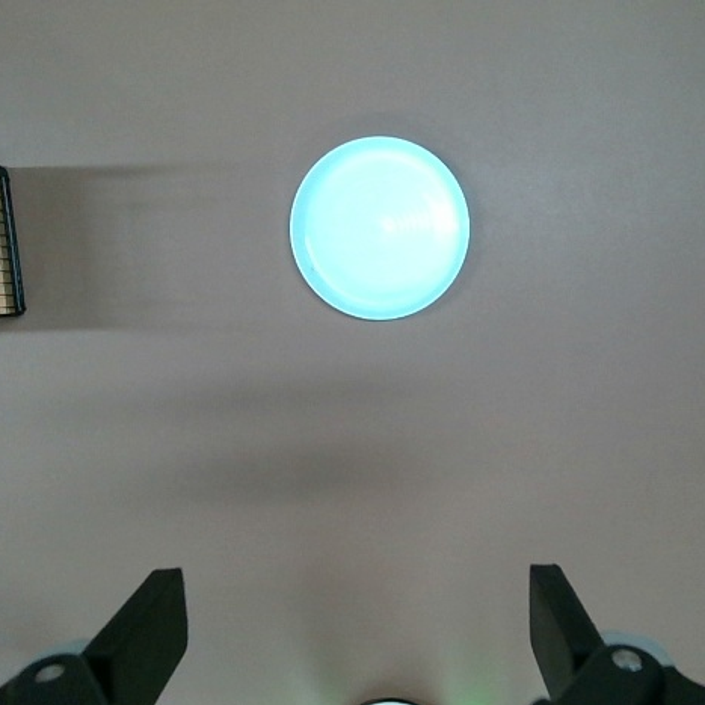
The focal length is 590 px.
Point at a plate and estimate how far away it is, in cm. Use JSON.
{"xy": [381, 215], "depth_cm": 61.2}
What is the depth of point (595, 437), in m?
0.64
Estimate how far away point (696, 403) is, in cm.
63.2
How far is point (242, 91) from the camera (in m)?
0.60
